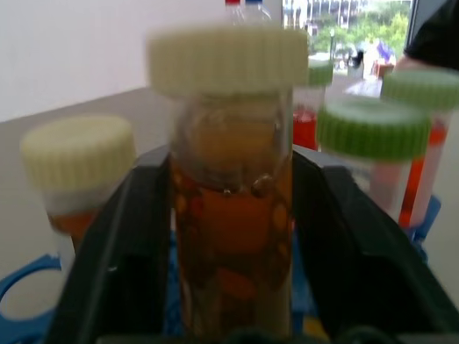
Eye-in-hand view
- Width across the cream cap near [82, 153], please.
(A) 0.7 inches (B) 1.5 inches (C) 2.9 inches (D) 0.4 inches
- B
